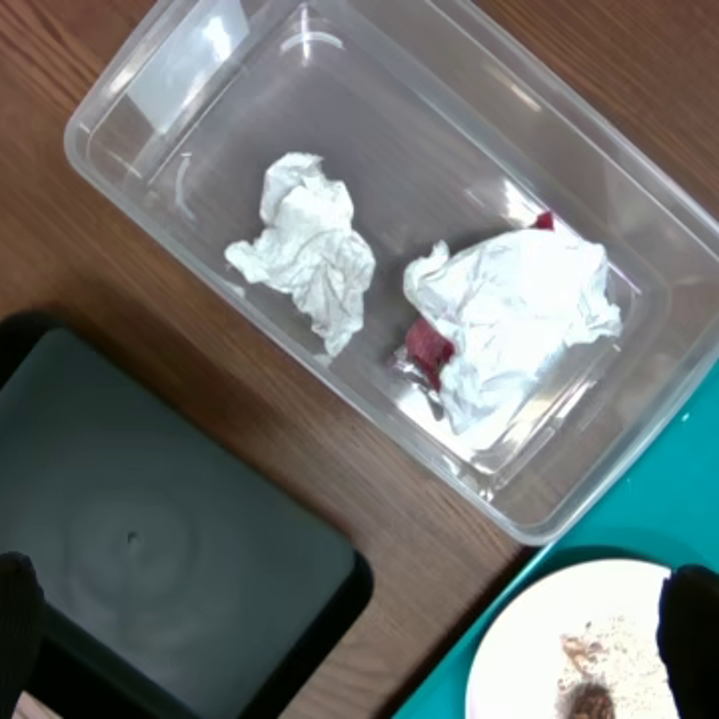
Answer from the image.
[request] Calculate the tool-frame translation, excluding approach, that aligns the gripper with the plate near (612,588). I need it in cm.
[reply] 16.6 centimetres to the right / 24.3 centimetres down
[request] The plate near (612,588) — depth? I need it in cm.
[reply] 41.7 centimetres
